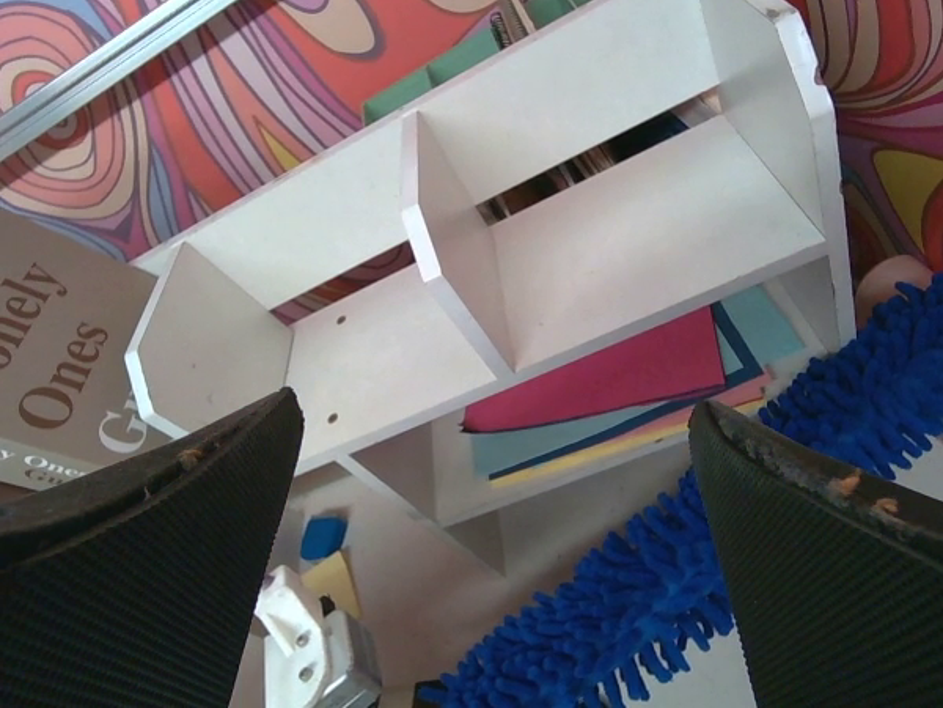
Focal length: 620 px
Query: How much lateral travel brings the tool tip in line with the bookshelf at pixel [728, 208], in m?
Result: right 0.135 meters
